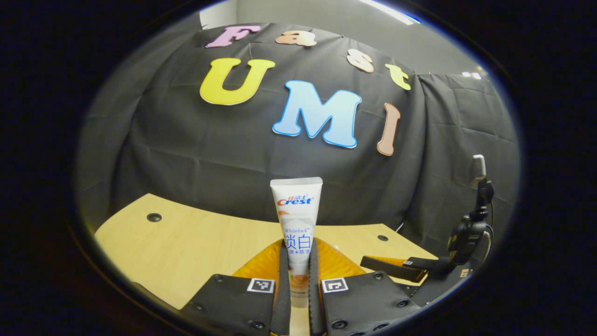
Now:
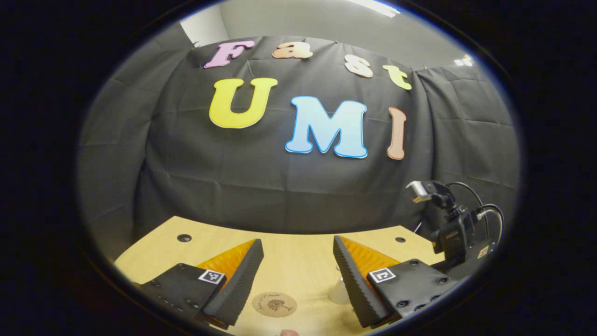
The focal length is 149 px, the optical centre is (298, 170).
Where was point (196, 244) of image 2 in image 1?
[166, 225]
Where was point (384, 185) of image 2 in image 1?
[369, 179]
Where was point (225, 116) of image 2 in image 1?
[215, 92]
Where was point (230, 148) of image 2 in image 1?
[215, 124]
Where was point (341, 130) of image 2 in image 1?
[332, 117]
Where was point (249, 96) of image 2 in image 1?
[243, 75]
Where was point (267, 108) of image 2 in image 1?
[260, 87]
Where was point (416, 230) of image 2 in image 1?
[397, 230]
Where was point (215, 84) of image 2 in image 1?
[212, 62]
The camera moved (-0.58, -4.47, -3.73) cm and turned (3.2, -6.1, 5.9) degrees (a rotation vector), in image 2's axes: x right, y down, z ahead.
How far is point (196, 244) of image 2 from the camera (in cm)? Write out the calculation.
Same point in image 1: (166, 225)
Lens distortion: too large to triangulate
Estimated depth ≈ 37.4 cm
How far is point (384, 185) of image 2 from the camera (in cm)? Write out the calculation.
Same point in image 1: (369, 179)
Lens distortion: too large to triangulate
Estimated depth ≈ 76.4 cm
